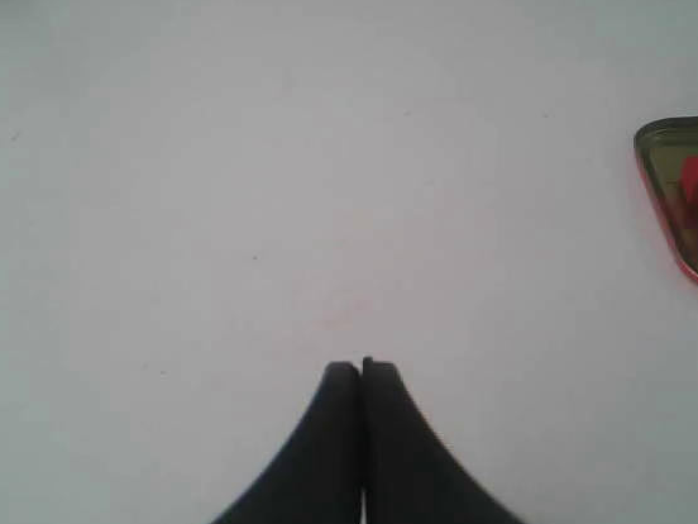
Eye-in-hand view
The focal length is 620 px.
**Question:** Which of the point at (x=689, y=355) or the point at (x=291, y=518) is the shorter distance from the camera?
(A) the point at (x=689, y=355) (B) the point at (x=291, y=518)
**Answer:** (B)

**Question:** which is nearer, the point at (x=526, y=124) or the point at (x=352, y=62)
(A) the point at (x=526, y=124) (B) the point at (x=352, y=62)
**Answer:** (A)

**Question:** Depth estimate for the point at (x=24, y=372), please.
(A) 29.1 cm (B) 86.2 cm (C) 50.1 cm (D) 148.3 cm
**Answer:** (A)

